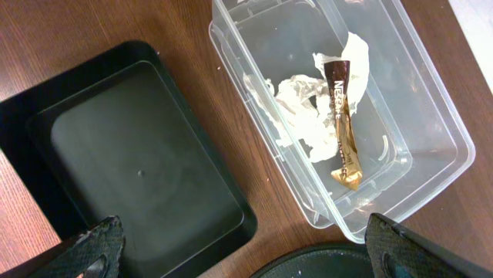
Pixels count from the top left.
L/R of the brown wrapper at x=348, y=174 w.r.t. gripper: Right
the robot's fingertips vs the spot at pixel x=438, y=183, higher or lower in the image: Lower
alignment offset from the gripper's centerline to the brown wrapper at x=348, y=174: 13.7 centimeters right and 11.9 centimeters down
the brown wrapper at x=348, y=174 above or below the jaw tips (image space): Above
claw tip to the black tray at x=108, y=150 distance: 27.4 centimeters
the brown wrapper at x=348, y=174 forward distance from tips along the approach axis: 21.2 centimeters
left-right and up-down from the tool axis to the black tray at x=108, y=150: 17.1 centimeters left and 7.5 centimeters down
